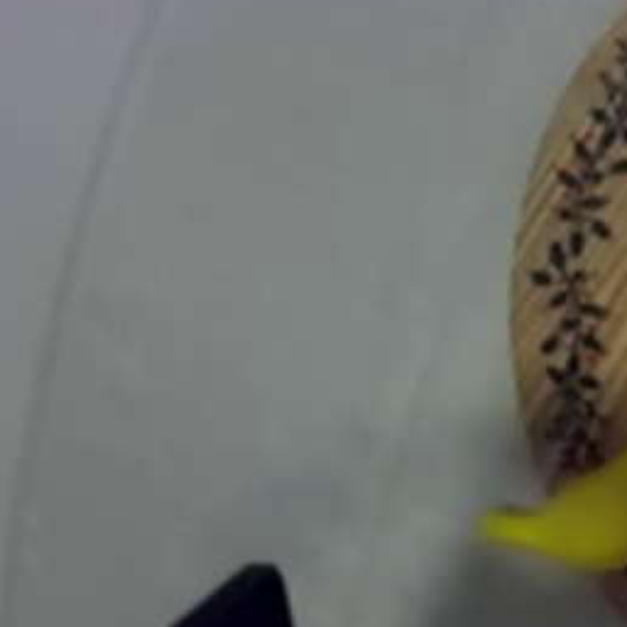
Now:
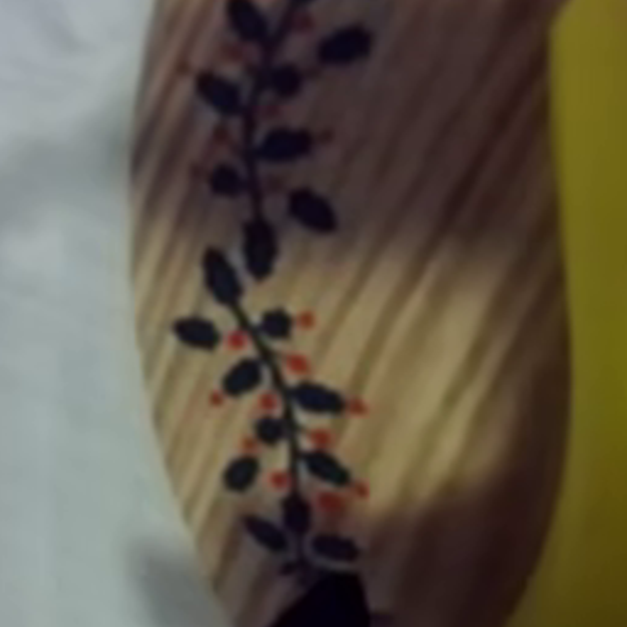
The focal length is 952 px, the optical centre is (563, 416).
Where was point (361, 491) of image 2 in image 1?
[609, 350]
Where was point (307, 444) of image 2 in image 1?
[589, 327]
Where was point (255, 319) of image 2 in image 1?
[575, 272]
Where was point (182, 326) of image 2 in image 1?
[541, 273]
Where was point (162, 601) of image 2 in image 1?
[485, 429]
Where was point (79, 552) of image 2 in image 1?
[441, 404]
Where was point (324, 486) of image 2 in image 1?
[593, 347]
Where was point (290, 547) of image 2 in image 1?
[572, 377]
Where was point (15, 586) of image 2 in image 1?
[390, 429]
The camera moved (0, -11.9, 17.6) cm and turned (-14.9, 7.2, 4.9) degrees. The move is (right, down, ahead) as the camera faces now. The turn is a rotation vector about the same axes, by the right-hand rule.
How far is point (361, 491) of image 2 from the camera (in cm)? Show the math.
In image 1: (609, 350)
Lens distortion: small
Corrected for the turn = (609, 350) rotated by (14.9, -7.2, -4.9) degrees = (471, 92)
Disparity in y = 92 - 491 = -399 px
Pixels from centre = 92 - 416 = -324 px
Depth = (focal length * move down - pixels from centre * move ahead) / disparity = (952 * (-11.9) - (-324) * 17.6) / (-399) = (-11328.8 - (-5702.4)) / (-399) = -5626.4 / (-399) = 14.1 cm
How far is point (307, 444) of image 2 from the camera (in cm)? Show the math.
In image 1: (589, 327)
Lens distortion: too large to triangulate
Estimated depth ≈ 13.8 cm
